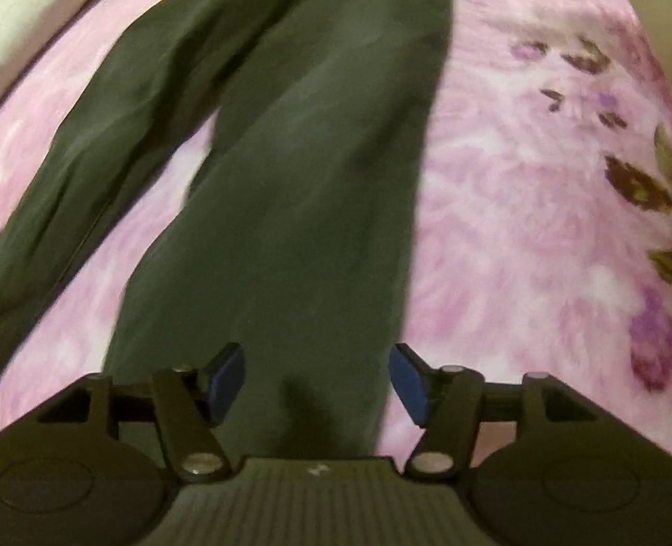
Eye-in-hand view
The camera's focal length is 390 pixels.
**Question:** Work out whether the surface at [136, 221] or the surface at [433, 462] is the more distant one.
**Answer:** The surface at [136, 221]

**Question:** distance from camera to the surface at [16, 137]?
**Answer:** Roughly 16.0 inches

**Question:** Checking: how far is the surface at [80, 362] from my camera right now?
**Answer:** Roughly 9.8 inches

**Question:** If I'm looking through this camera, how far away is the surface at [7, 398]?
**Answer:** Roughly 9.5 inches

**Question:** What's the depth to the surface at [105, 214]?
**Answer:** Roughly 11.6 inches

**Question:** Next, the distance between the surface at [136, 221] and the surface at [7, 398].
**Answer:** Roughly 8.2 inches

**Question:** Depth reading at the surface at [628, 91]?
**Answer:** Roughly 10.8 inches

